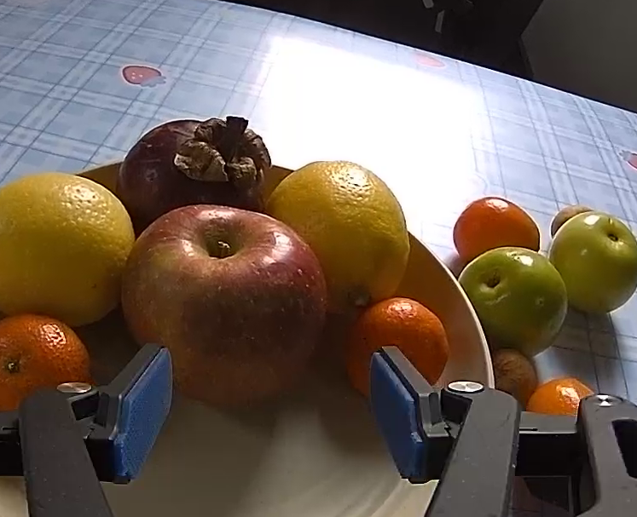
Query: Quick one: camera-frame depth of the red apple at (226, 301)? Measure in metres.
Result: 0.173 m
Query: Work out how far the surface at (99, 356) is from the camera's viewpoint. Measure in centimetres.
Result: 20.0 cm
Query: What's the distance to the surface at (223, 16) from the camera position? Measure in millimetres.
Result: 448 mm
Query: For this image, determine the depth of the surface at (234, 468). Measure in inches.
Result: 7.5 in
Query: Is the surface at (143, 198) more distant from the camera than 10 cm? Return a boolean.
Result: True
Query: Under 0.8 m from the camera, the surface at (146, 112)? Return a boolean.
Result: True
